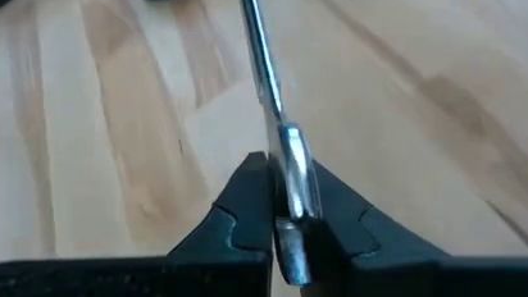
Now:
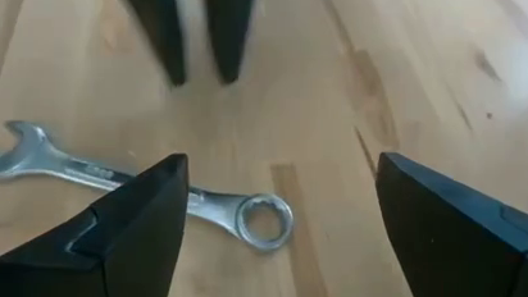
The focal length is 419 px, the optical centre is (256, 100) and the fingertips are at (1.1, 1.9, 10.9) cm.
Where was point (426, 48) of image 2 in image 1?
[518, 27]
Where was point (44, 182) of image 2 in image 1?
out of view
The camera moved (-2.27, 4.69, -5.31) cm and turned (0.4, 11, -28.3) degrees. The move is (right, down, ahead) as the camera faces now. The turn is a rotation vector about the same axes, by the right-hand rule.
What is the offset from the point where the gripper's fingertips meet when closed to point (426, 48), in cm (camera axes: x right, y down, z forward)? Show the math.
Match in image 1: (518, 27)
Lens distortion: small
Without the rotation = (518, 27) rotated by (-0.4, -11, 28.3) degrees = (422, 139)
Parallax in y = 139 - 48 = 91 px
Pixels from centre = 139 - 100 = 39 px
Depth = (focal length * move down - pixels from centre * move ahead) / parallax = (419 * 4.69 - 39 * (-5.31)) / 91 = (1965.11 - (-207.09)) / 91 = 2172.2 / 91 = 23.9 cm
Right of the camera = (x - centre x) * depth / focal length = (426 - 256) * 23.9 / 419 = 9.7 cm
Down from the camera = (y - centre y) * depth / focal length = (48 - 100) * 23.9 / 419 = -3.0 cm
Offset = (right, down, depth) - fingertips = (9.7, -3.0, 23.9) - (1.1, 1.9, 10.9) = (8.6, -4.9, 13.0) cm
Between the fingers? no
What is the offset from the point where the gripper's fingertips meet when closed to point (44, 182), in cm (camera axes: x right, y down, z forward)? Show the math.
Match in image 1: out of view, so can't triangulate
Estimated depth ≈ 17.9 cm
Right of the camera = (x - centre x) * depth / focal length = (44 - 256) * 17.9 / 419 = -9.1 cm
Down from the camera = (y - centre y) * depth / focal length = (182 - 100) * 17.9 / 419 = 3.5 cm
Offset = (right, down, depth) - fingertips = (-9.1, 3.5, 17.9) - (1.1, 1.9, 10.9) = (-10.2, 1.6, 7.0) cm
Between the fingers? no
